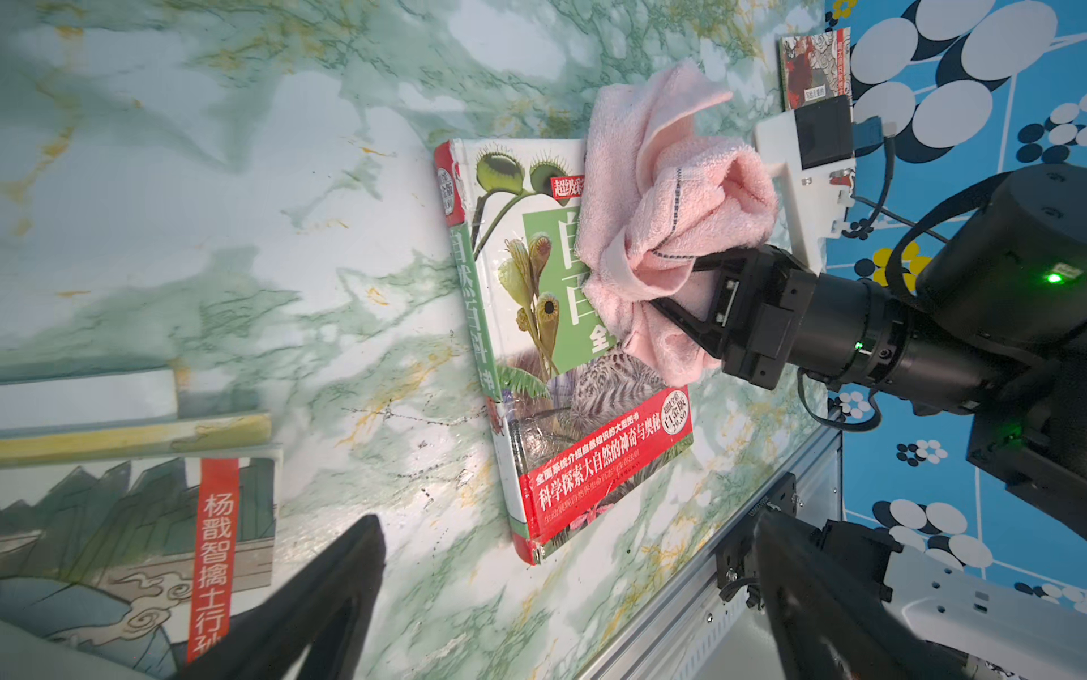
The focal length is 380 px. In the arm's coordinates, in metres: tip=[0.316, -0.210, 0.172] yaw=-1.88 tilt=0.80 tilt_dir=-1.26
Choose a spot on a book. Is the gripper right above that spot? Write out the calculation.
Book: at (590, 423)
Going straight down, the gripper lands at: (386, 408)
Offset right in the image: about 0.134 m
Offset up in the image: about -0.028 m
Image right, in the arm's axes = (cos(yaw), sin(yaw)) = (cos(-1.88), sin(-1.88)) = (-0.304, -0.953)
Image up, in the arm's axes = (-sin(yaw), cos(yaw)) = (0.953, -0.304)
Move = offset right * image right + offset up * image up = 0.134 * (-0.304, -0.953) + (-0.028) * (0.953, -0.304) = (-0.067, -0.119) m
New position = tip + move = (0.316, -0.210) + (-0.067, -0.119) = (0.249, -0.329) m
Distance to move = sqrt((-0.067)^2 + (-0.119)^2) = 0.137 m
Lined up (within 0.02 m)? 0.137 >= 0.02, so no
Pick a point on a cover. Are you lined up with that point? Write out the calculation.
Cover: at (130, 539)
Going straight down, the gripper lands at: (386, 408)
Offset right in the image: about -0.093 m
Offset up in the image: about -0.027 m
Image right, in the arm's axes = (cos(yaw), sin(yaw)) = (cos(-1.88), sin(-1.88)) = (-0.304, -0.953)
Image up, in the arm's axes = (-sin(yaw), cos(yaw)) = (0.953, -0.304)
Move = offset right * image right + offset up * image up = -0.093 * (-0.304, -0.953) + (-0.027) * (0.953, -0.304) = (0.003, 0.097) m
New position = tip + move = (0.316, -0.210) + (0.003, 0.097) = (0.319, -0.113) m
Distance to move = sqrt(0.003^2 + 0.097^2) = 0.097 m
Lined up (within 0.02 m)? 0.097 >= 0.02, so no
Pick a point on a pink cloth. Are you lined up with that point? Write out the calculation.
Pink cloth: at (681, 199)
Going straight down, the gripper lands at: (386, 408)
Offset right in the image: about 0.130 m
Offset up in the image: about 0.108 m
Image right, in the arm's axes = (cos(yaw), sin(yaw)) = (cos(-1.88), sin(-1.88)) = (-0.304, -0.953)
Image up, in the arm's axes = (-sin(yaw), cos(yaw)) = (0.953, -0.304)
Move = offset right * image right + offset up * image up = 0.130 * (-0.304, -0.953) + 0.108 * (0.953, -0.304) = (0.063, -0.157) m
New position = tip + move = (0.316, -0.210) + (0.063, -0.157) = (0.379, -0.367) m
Distance to move = sqrt(0.063^2 + (-0.157)^2) = 0.169 m
Lined up (within 0.02 m)? 0.169 >= 0.02, so no
